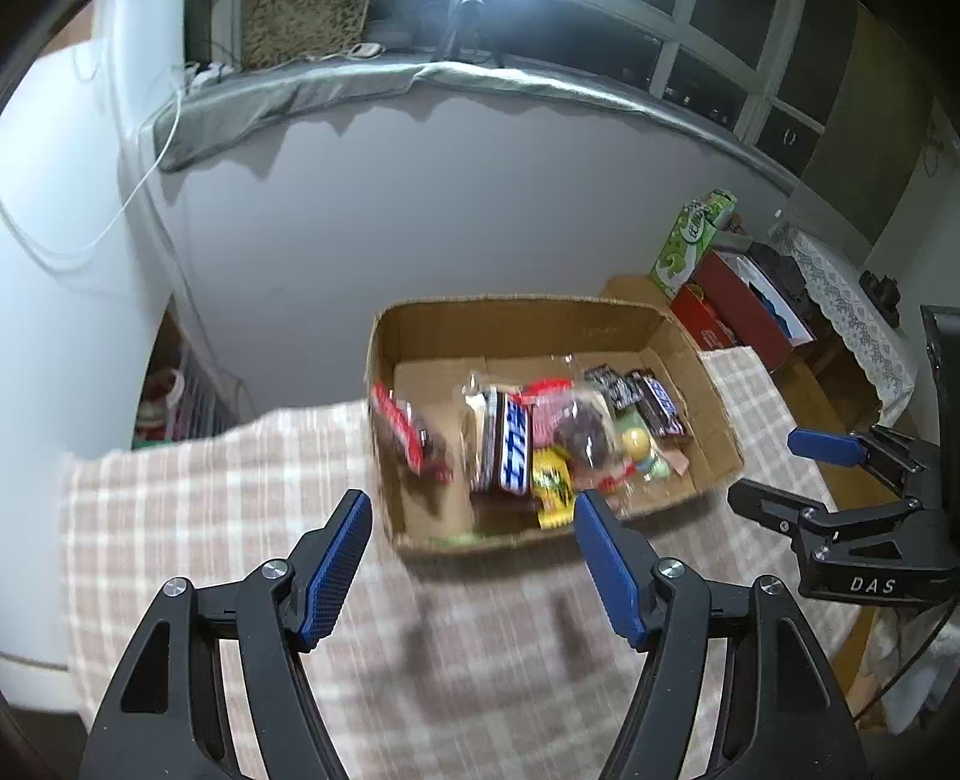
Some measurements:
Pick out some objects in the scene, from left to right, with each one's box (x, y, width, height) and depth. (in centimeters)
- cardboard box: [367, 296, 376, 258], 29.2 cm
- red snack package: [370, 382, 83, 100], 20.3 cm
- brown snack bar: [463, 388, 70, 109], 19.9 cm
- yellow candy packet: [530, 448, 45, 80], 20.7 cm
- yellow candy ball: [621, 428, 30, 35], 26.2 cm
- brown snack bar: [625, 369, 64, 74], 27.5 cm
- green milk carton: [649, 190, 87, 109], 69.5 cm
- red box: [670, 283, 67, 67], 74.6 cm
- cardboard box: [692, 251, 121, 120], 64.2 cm

